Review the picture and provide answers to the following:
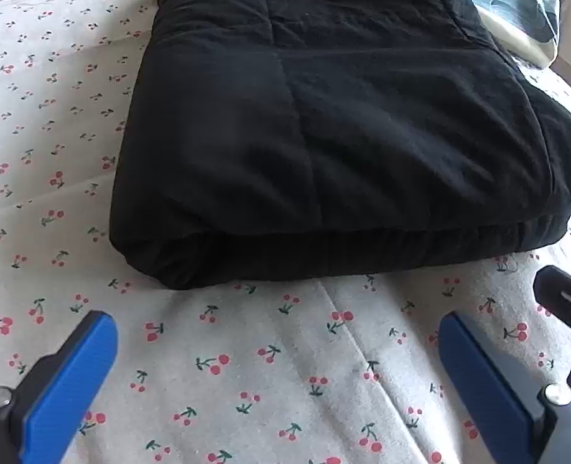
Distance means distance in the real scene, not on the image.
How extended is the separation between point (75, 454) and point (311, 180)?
194 millimetres

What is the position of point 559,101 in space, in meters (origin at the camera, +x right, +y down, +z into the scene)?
(0.440, -0.202, 0.471)

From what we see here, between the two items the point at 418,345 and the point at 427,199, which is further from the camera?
the point at 418,345

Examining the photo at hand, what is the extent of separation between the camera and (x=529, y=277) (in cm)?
24.8

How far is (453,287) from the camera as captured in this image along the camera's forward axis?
0.246 meters

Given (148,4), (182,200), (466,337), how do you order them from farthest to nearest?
(148,4) > (182,200) > (466,337)

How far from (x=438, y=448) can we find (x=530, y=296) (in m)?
0.129

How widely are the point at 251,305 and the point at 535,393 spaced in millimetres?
180

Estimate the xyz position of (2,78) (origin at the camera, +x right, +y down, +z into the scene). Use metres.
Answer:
(-0.307, -0.163, 0.308)

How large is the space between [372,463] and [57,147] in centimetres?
32.3

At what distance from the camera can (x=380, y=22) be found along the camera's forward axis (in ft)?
0.790

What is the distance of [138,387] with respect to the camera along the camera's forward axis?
0.624ft

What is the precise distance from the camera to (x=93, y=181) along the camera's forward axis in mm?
260

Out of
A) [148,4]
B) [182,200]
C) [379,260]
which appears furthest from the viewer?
[148,4]

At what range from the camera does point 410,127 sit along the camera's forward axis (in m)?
0.185

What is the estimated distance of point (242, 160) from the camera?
0.579 ft

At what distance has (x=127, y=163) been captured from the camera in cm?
19.4

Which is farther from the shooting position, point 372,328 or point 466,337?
point 372,328

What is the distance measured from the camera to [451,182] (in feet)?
0.575

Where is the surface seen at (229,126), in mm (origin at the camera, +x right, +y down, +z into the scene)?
(-27, -52, 183)

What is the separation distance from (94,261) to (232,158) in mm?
124

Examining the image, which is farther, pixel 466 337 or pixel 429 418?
pixel 429 418

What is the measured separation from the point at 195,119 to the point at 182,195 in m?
0.042
